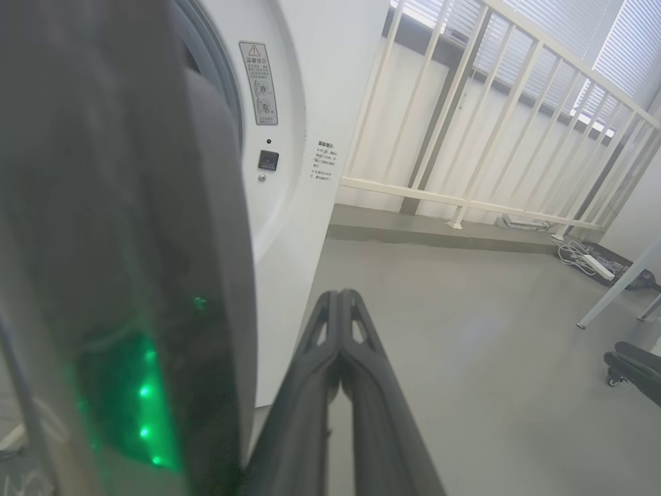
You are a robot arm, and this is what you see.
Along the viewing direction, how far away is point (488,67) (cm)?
128.9 centimeters.

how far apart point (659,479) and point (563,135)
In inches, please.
56.4 inches.

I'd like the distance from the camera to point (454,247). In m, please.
1.649 meters.

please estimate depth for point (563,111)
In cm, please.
148.5 centimeters.

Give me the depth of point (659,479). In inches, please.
26.7 inches.

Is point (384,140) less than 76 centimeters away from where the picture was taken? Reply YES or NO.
NO.

